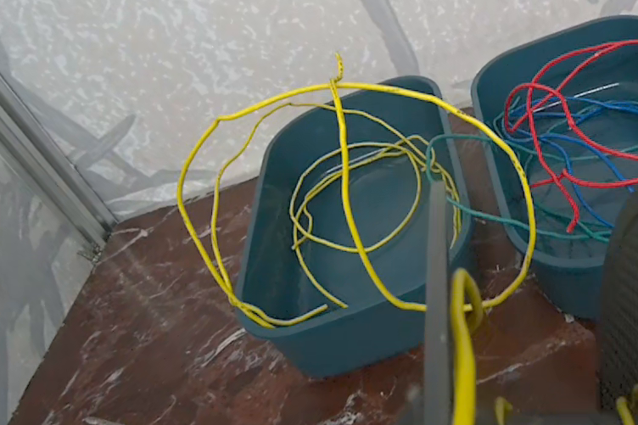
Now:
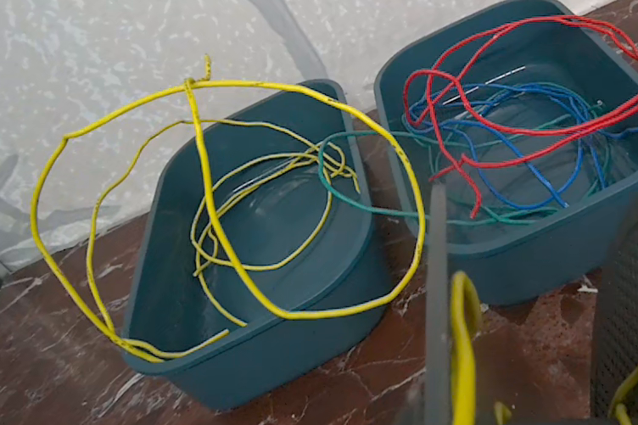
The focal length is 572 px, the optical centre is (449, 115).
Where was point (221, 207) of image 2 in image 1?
[316, 186]
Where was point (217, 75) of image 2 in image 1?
[318, 60]
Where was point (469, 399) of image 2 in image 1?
on the gripper
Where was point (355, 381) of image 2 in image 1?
hidden
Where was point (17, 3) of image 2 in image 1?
out of view
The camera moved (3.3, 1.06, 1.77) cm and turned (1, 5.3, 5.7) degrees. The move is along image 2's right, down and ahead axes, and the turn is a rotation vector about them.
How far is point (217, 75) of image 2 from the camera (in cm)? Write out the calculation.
Same point in image 1: (318, 60)
Lens distortion: small
Without the rotation = (318, 60) rotated by (-1, -5.3, -5.7) degrees = (257, 85)
Parallax in x = 257 - 217 = 40 px
Pixels from centre = 257 - 449 = -192 px
Depth = (focal length * move right - pixels from centre * move ahead) / parallax = (572 * 3.3 - (-192) * 1.77) / 40 = (1887.6 - (-339.84)) / 40 = 2227.44 / 40 = 55.7 cm
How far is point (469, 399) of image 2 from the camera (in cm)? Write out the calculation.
Same point in image 1: it moves with the camera, so can't triangulate
Depth by eye ~ 8.4 cm
